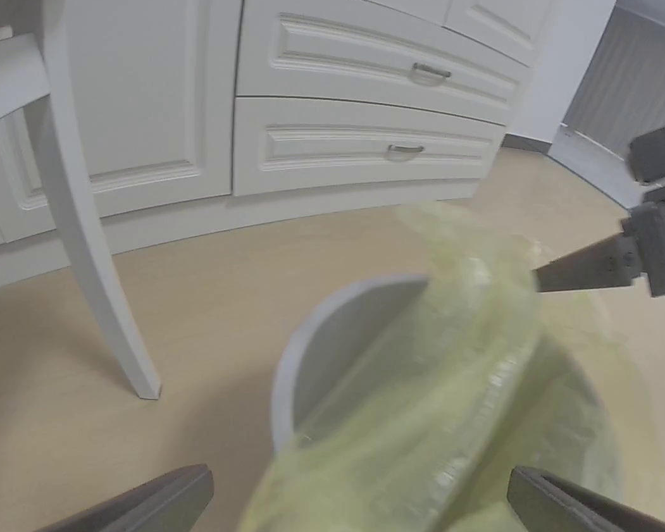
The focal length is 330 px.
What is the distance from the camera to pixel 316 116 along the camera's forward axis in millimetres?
589

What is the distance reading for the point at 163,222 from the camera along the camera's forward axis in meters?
0.57

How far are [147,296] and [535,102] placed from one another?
2307mm

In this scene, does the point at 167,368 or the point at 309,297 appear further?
the point at 309,297

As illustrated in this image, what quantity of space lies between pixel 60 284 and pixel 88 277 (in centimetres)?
35.6

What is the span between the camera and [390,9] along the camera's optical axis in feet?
1.66

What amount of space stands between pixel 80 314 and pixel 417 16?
0.77 m

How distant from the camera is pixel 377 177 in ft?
2.50

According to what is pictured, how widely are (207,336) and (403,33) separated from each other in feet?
2.06

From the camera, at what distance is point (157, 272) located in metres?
0.54

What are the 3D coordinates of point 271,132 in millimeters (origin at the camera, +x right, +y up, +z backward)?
(-109, 236, -566)

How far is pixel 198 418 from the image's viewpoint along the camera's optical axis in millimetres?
360

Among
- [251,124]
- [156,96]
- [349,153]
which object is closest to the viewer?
[156,96]

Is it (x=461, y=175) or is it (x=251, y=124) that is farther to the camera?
(x=461, y=175)

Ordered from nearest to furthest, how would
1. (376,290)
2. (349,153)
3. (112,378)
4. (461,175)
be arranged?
(376,290) < (112,378) < (349,153) < (461,175)

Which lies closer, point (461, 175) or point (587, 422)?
point (587, 422)

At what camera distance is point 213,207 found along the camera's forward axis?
0.61 meters

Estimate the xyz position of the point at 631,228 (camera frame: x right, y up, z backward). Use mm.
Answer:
(157, 25, -135)

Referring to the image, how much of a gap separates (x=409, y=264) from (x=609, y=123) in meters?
5.99

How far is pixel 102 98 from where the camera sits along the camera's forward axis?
39.0cm

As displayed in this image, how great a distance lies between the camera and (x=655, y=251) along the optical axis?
125 millimetres

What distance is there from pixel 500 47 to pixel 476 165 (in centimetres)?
34.6

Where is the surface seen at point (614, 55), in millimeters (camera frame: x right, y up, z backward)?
(4316, 3552, -3682)
